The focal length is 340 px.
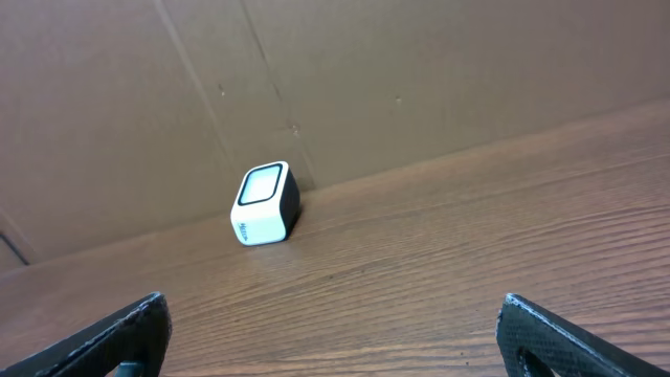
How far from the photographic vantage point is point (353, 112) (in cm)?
59.6

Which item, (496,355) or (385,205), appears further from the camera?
(385,205)

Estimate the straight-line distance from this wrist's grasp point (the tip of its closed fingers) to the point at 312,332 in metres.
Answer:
0.273

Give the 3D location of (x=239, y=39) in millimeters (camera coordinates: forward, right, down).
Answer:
(569, -156, -249)

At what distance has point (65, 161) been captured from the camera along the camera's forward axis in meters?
0.739

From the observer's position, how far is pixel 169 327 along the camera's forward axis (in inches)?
3.85

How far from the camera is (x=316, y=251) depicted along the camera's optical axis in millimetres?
469

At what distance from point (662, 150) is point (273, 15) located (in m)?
0.561

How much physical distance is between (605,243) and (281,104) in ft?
1.632

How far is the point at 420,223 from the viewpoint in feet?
1.464

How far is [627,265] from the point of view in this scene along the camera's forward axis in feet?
0.942

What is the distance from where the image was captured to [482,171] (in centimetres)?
50.9

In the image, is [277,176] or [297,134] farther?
[297,134]

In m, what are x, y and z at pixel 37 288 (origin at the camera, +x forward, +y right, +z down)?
(0.708, -0.621, 0.213)

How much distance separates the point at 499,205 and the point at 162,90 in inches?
23.65

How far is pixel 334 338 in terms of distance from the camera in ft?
1.069

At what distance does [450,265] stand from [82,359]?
0.346 meters

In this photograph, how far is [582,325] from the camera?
0.841ft

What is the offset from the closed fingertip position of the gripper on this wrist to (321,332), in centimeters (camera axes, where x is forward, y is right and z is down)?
(24.5, -1.0, 11.1)

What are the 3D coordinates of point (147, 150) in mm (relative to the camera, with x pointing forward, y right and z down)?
(693, -379, -76)

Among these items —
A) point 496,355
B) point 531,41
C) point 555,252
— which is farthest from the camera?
point 531,41

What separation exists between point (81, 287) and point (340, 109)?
23.22 inches

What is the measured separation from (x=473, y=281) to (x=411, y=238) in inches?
4.11

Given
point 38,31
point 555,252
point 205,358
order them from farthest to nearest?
point 38,31 > point 205,358 > point 555,252

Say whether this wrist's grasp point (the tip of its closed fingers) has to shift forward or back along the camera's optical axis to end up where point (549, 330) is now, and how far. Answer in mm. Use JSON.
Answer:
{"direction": "back", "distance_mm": 22}

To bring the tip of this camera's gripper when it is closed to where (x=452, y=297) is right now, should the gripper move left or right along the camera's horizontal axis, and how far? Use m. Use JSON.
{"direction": "right", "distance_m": 0.115}
